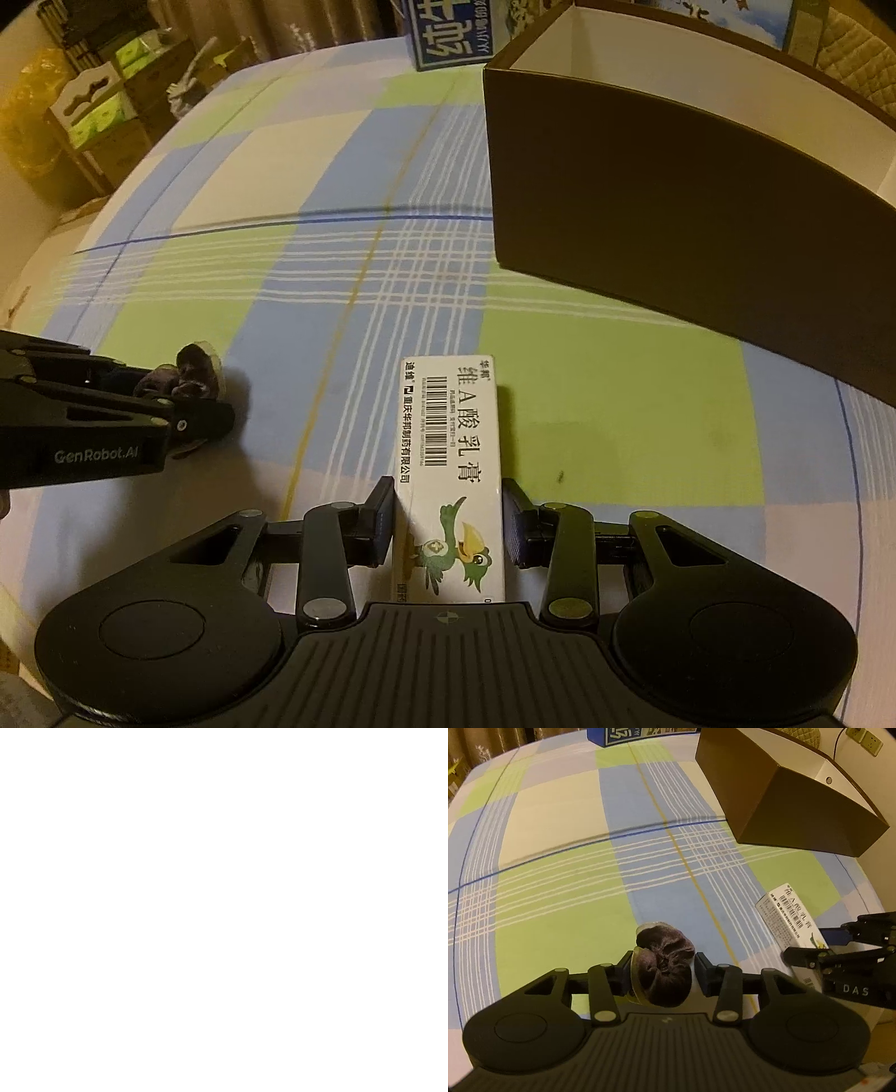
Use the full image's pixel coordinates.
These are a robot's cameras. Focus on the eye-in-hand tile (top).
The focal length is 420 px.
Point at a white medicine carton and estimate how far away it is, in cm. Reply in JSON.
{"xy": [451, 447], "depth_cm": 13.8}
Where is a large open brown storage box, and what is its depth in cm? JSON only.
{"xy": [672, 212], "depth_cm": 15.0}
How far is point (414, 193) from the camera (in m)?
0.28
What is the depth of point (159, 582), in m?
0.05
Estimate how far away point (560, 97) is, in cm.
12.7
